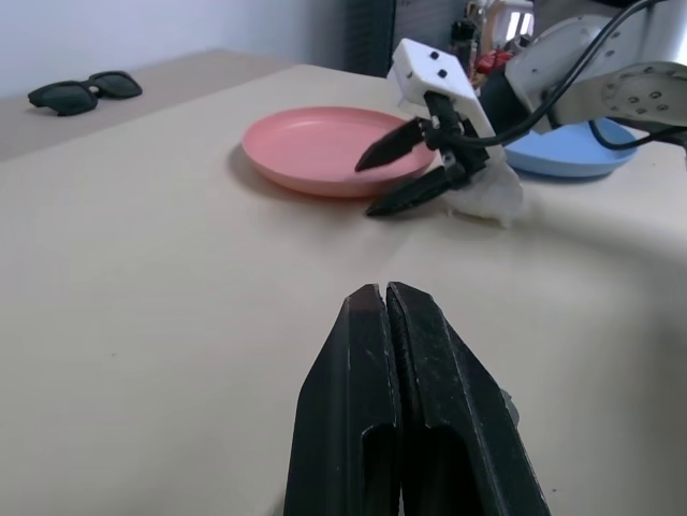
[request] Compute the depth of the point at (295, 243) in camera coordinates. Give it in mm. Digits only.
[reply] 311
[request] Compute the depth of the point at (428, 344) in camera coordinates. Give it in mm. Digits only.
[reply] 70
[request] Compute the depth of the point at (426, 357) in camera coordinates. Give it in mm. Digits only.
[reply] 67
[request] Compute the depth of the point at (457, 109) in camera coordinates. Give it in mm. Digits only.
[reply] 277
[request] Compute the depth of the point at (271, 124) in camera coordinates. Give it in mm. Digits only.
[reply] 455
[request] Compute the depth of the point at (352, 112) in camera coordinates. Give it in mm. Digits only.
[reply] 487
